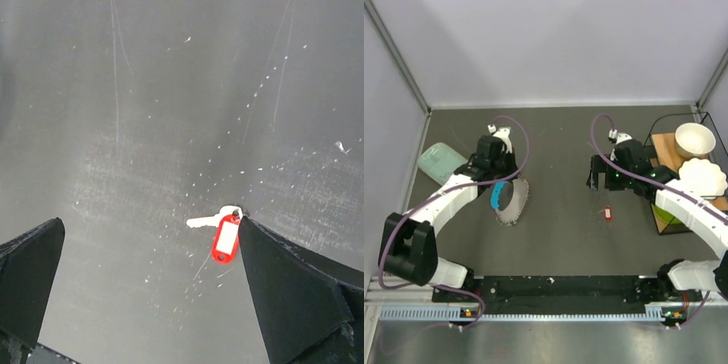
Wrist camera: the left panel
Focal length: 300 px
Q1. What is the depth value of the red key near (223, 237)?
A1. About 282 mm.

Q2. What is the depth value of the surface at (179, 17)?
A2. About 269 mm.

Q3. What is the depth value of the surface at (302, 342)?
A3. About 89 mm.

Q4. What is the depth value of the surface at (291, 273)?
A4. About 97 mm.

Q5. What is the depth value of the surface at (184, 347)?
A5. About 308 mm.

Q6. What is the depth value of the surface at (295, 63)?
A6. About 254 mm.

